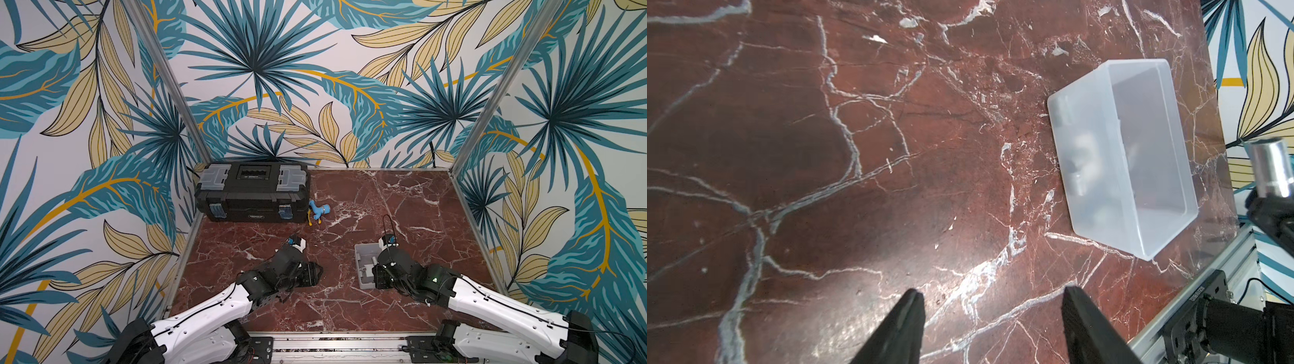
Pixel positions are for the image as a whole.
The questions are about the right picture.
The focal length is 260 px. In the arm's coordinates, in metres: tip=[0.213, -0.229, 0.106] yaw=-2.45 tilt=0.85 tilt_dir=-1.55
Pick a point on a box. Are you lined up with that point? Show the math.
Box: at (1105, 65)
Going straight down, the gripper lands at: (909, 252)
Offset right in the picture ≈ 0.114 m
Offset up in the picture ≈ 0.122 m
Picture right, in the arm's axes = (cos(yaw), sin(yaw)) = (cos(-2.45), sin(-2.45)) = (-0.770, -0.638)
Picture up, in the arm's axes = (-sin(yaw), cos(yaw)) = (0.638, -0.770)
Move = offset right × picture right + offset up × picture up = 0.114 × (-0.770, -0.638) + 0.122 × (0.638, -0.770) = (-0.010, -0.167) m
Goal = tip + move = (0.213, -0.229) + (-0.010, -0.167) = (0.203, -0.396) m
Length of the move = √((-0.010)² + (-0.167)²) = 0.167 m
Lined up (within 0.02 m)? 0.167 ≥ 0.02, so no
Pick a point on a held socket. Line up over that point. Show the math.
Held socket: at (1270, 169)
Going straight down, the gripper lands at: (909, 252)
Offset right in the picture ≈ 0.169 m
Offset up in the picture ≈ 0.048 m
Picture right, in the arm's axes = (cos(yaw), sin(yaw)) = (cos(-2.45), sin(-2.45)) = (-0.770, -0.638)
Picture up, in the arm's axes = (-sin(yaw), cos(yaw)) = (0.638, -0.770)
Move = offset right × picture right + offset up × picture up = 0.169 × (-0.770, -0.638) + 0.048 × (0.638, -0.770) = (-0.100, -0.145) m
Goal = tip + move = (0.213, -0.229) + (-0.100, -0.145) = (0.113, -0.374) m
Length of the move = √((-0.100)² + (-0.145)²) = 0.176 m
Lined up already (within 0.02 m)? 0.176 ≥ 0.02, so no
